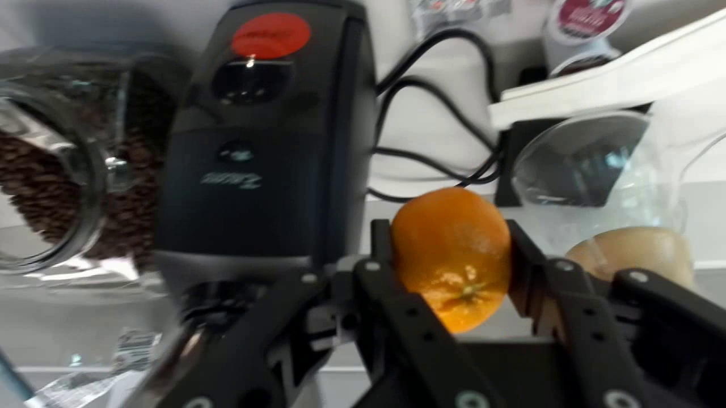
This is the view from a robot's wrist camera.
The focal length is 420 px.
**Question:** Can you tell how far the clementine at x=450, y=255 is from the camera in cm?
**Answer:** 13.5

**Question:** Can you tell how far the surface at x=156, y=86 is from the camera in cm?
**Answer:** 32.0

**Question:** Can you tell how far the surface at x=691, y=133 is from the camera in cm?
**Answer:** 39.2

**Question:** Can you tell how far the surface at x=692, y=63 is from the camera in cm?
**Answer:** 31.1

